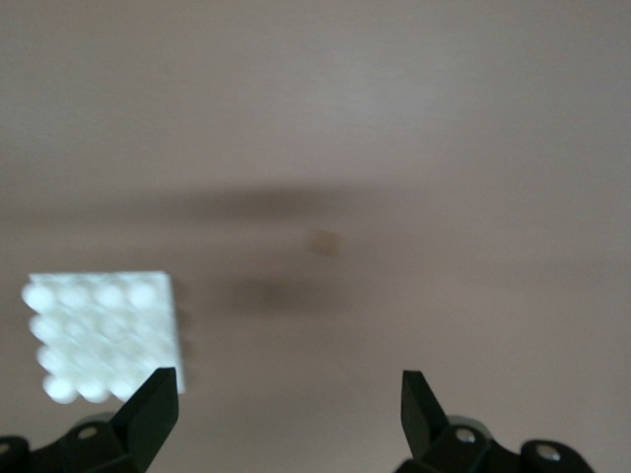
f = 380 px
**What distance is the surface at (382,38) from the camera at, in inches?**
12.4 in

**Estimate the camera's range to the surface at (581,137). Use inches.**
13.2 in

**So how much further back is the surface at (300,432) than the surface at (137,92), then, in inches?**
3.3 in

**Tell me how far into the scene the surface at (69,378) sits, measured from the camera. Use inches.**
14.4 in

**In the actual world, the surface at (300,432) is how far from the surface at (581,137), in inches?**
15.6 in

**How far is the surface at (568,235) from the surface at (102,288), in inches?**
17.3 in

